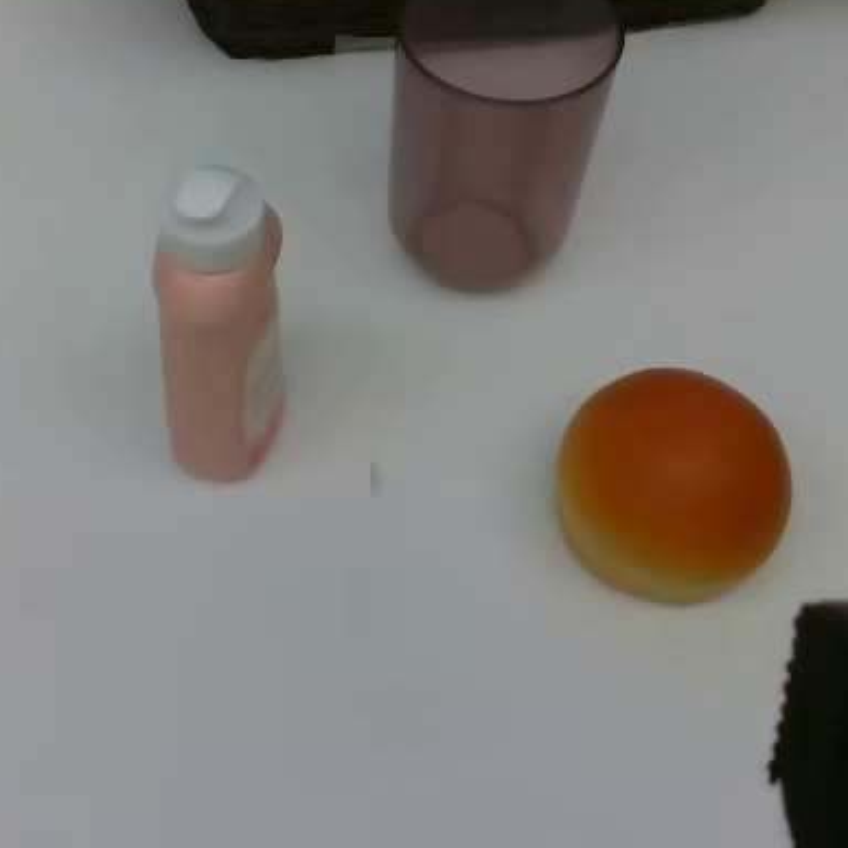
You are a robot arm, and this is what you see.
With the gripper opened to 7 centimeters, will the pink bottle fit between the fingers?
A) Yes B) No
A) Yes
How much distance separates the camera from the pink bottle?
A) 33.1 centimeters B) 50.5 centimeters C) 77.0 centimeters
A) 33.1 centimeters
